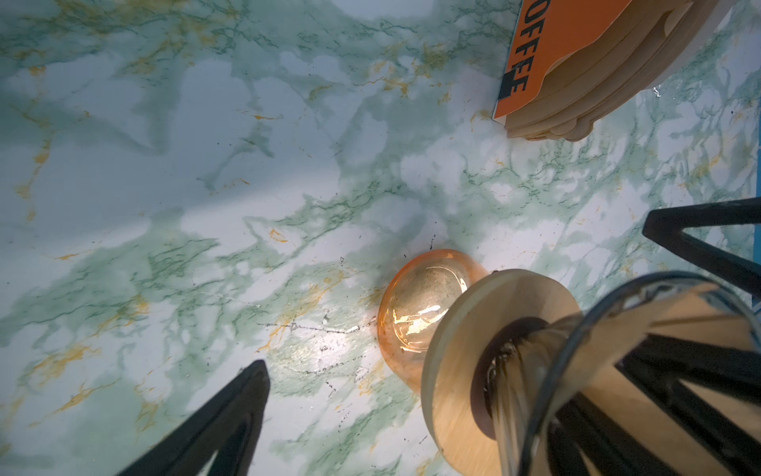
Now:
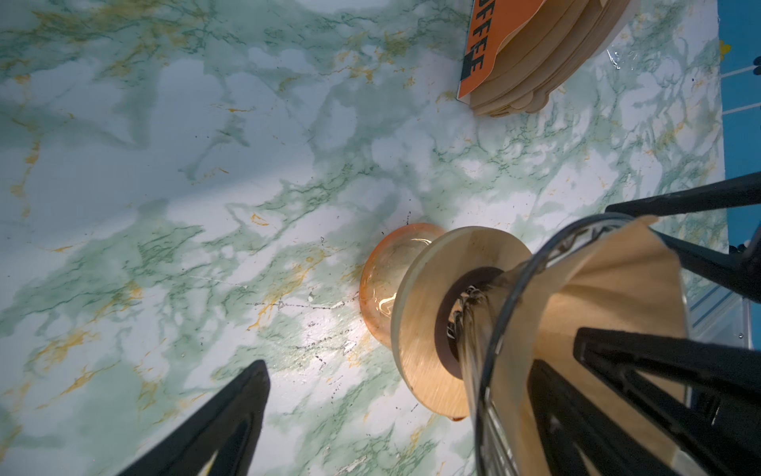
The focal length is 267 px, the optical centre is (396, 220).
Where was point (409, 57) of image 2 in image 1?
[447, 72]
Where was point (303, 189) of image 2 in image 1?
[326, 205]
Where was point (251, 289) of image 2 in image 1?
[264, 309]
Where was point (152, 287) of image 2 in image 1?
[160, 302]
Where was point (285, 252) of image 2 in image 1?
[302, 271]
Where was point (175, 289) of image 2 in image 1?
[184, 305]
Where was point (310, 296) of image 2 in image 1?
[325, 319]
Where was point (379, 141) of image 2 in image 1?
[409, 159]
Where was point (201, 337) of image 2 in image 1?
[208, 357]
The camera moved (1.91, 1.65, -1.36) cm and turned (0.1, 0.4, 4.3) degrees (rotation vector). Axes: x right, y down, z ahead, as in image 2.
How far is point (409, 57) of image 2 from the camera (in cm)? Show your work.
Same point in image 1: (447, 72)
Lens distortion: small, but non-square pixels can throw off triangulation
Depth ≈ 22.4 cm
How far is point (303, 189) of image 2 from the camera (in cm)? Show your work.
Same point in image 1: (326, 205)
Lens distortion: small
With the camera's turn undone = (326, 205) rotated by (-0.1, -0.4, -4.3) degrees = (323, 211)
Shift in y = 211 - 189 = 22 px
Pixels from centre = 211 - 220 = -9 px
Depth = (focal length * move down - pixels from centre * move ahead) / shift = (267 * 1.65 - (-9) * (-1.36)) / 22 = (440.55 - 12.24) / 22 = 428.31 / 22 = 19.5 cm
